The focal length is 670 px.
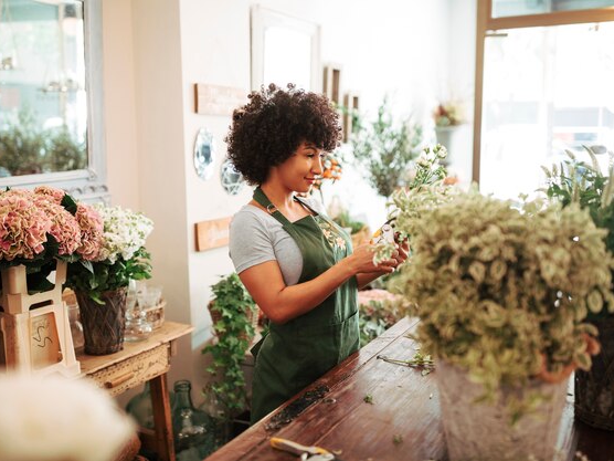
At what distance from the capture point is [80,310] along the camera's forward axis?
8.37 feet

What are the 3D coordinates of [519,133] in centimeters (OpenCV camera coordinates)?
(134, -61, 418)

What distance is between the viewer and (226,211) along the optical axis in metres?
3.75

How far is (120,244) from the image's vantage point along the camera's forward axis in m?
2.36

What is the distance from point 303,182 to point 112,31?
5.64 ft

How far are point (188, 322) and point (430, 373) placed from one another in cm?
205

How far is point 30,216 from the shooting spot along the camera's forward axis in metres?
2.01

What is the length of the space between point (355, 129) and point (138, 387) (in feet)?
8.62

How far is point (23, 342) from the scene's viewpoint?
2.17m

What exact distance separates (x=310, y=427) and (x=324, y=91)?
12.0 ft

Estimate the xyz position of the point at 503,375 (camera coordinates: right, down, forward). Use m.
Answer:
(0.30, 0.22, 1.01)

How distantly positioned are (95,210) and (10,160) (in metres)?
0.61

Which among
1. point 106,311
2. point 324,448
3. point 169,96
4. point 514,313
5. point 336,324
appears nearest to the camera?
point 514,313

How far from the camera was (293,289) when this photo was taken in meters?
1.90

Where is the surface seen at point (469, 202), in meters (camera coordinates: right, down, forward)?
(0.26, -0.04, 1.07)

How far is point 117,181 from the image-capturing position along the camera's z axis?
3357 millimetres

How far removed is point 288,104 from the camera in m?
2.13

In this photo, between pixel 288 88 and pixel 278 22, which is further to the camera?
pixel 278 22

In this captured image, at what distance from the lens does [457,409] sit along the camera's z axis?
1.11 metres

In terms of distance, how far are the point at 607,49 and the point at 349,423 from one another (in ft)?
10.4

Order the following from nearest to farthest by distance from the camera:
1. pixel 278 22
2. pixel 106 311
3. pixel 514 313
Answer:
pixel 514 313 < pixel 106 311 < pixel 278 22

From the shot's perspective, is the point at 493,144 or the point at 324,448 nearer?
the point at 324,448
